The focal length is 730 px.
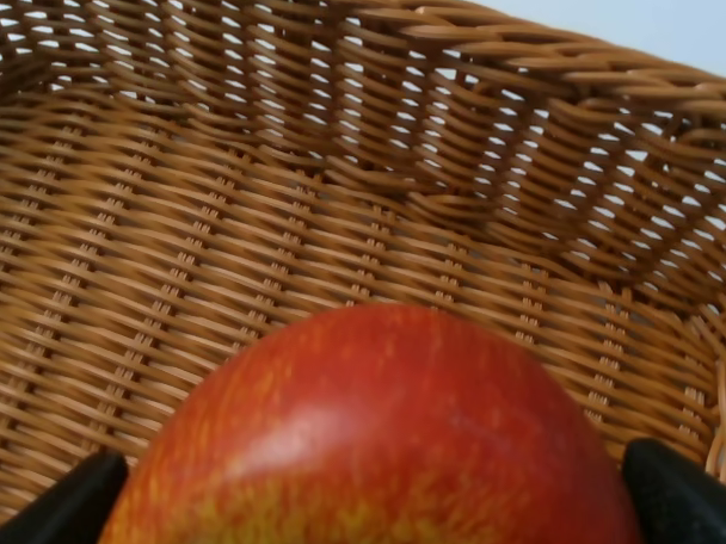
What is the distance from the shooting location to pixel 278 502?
0.272ft

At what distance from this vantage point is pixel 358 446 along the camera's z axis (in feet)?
0.27

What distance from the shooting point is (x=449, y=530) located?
0.08m

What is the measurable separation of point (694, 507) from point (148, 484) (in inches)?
2.68

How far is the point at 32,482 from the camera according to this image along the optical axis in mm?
196

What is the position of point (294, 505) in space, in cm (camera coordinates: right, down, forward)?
(-0.8, 2.6, 8.3)

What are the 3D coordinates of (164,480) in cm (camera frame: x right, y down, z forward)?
(-2.4, 2.5, 8.8)

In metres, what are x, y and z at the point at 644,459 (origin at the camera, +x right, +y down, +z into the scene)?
(0.041, 0.028, 0.108)

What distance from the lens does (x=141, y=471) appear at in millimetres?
94

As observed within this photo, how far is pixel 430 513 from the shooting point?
83 millimetres

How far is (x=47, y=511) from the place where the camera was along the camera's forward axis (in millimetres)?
96

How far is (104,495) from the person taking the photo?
0.10 m

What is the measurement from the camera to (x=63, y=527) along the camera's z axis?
3.68 inches
